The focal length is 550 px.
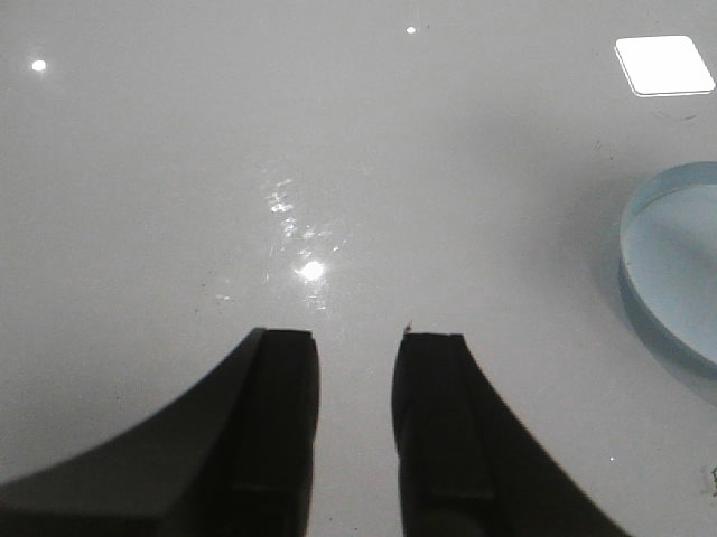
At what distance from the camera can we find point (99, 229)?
44.3 cm

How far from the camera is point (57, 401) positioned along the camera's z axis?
1.213 feet

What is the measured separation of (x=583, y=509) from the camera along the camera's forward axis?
0.069m

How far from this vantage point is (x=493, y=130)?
494mm

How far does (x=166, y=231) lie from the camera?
441 mm

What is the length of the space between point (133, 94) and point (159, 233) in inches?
6.63

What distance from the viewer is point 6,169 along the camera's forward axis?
479 millimetres

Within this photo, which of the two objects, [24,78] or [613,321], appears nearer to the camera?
[613,321]

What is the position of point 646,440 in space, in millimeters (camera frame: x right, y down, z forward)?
(182, 124, 350)

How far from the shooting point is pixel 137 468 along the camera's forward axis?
0.068 m

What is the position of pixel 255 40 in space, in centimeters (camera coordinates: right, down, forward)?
(-10.6, -20.8, 56.6)

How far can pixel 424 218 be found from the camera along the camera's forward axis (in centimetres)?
44.4

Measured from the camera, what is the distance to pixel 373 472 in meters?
0.342

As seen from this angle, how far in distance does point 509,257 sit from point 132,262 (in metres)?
0.290

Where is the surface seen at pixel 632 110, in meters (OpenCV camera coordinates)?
(0.248, -0.121, 0.503)

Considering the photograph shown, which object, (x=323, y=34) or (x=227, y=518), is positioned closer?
(x=227, y=518)

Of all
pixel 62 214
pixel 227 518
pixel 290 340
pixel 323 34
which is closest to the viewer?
pixel 227 518

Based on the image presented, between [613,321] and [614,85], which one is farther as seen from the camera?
[614,85]

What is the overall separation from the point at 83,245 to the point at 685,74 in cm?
55.9

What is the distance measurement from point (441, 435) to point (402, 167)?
1.321 feet

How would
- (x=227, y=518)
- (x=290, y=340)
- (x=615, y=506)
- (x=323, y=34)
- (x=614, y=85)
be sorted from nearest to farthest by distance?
1. (x=227, y=518)
2. (x=290, y=340)
3. (x=615, y=506)
4. (x=614, y=85)
5. (x=323, y=34)

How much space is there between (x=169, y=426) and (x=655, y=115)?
0.532 m

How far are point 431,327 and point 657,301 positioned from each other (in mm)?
162
